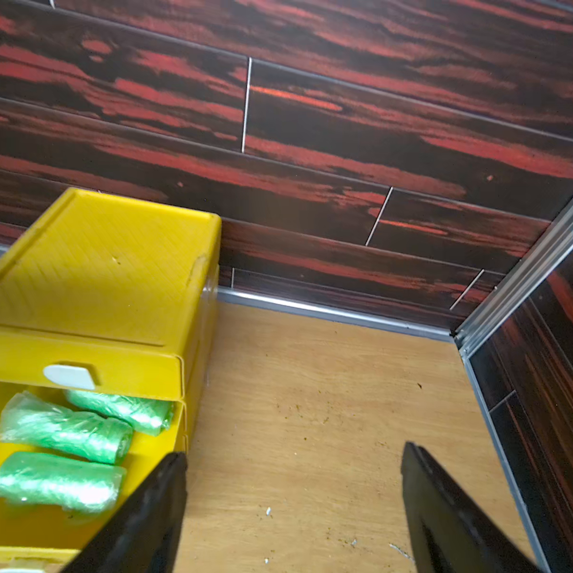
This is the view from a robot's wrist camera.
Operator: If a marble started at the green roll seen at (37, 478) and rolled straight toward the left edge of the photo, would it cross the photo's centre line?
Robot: no
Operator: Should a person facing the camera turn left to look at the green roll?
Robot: no
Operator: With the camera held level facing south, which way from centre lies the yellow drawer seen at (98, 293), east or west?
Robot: east
